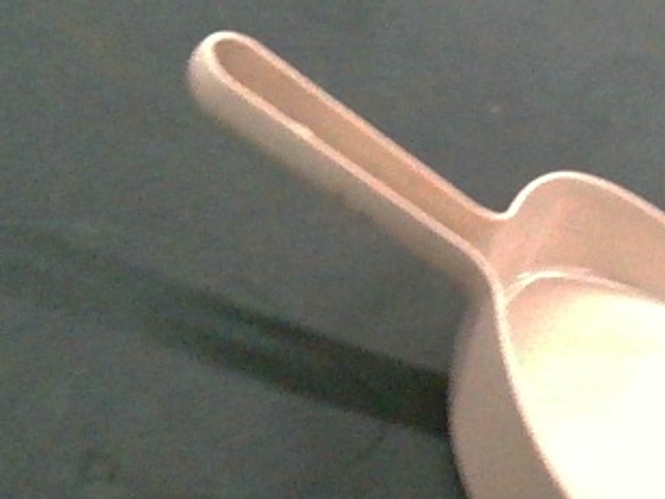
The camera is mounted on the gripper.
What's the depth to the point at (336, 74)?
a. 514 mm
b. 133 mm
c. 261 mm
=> a
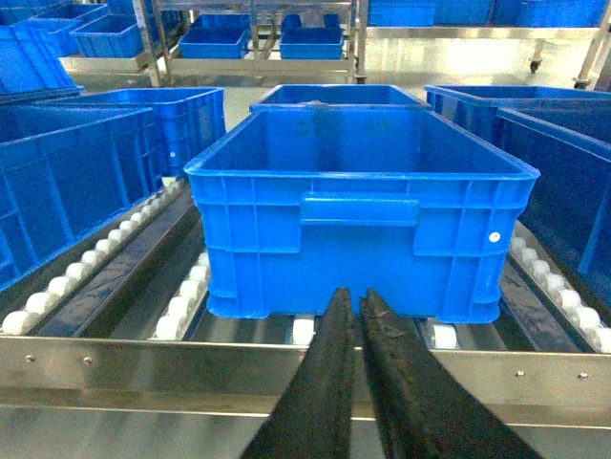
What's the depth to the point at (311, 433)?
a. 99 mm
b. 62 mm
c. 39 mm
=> b
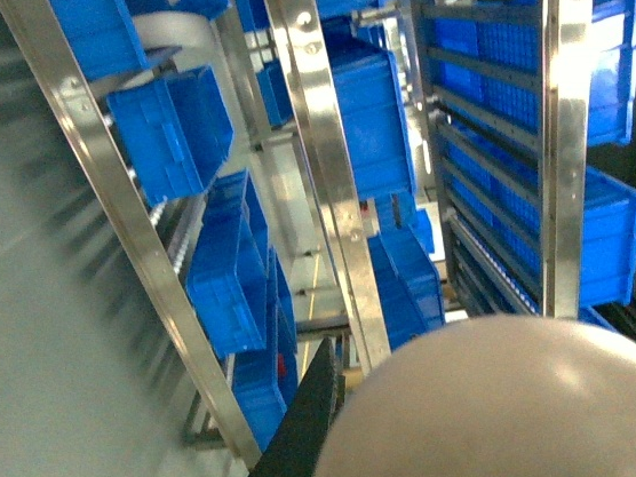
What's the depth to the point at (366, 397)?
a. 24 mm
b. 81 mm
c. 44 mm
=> b
